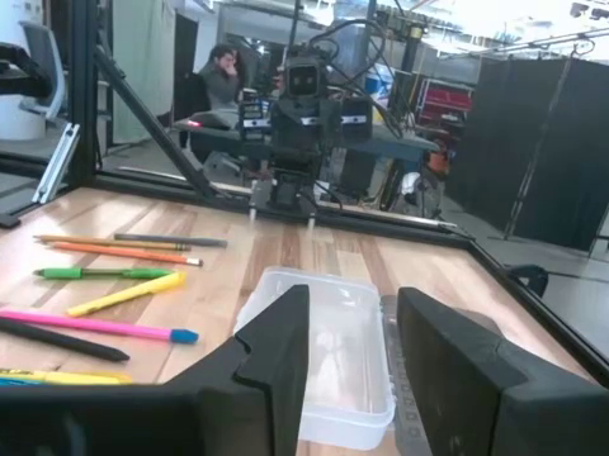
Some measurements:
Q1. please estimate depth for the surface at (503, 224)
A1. Roughly 394.8cm.

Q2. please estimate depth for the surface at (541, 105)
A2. Roughly 357.3cm.

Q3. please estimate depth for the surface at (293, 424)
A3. Roughly 8.2cm.

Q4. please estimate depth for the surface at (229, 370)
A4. Roughly 6.3cm.

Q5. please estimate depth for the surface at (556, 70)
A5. Roughly 345.1cm.

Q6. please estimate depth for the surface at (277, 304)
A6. Roughly 9.3cm.

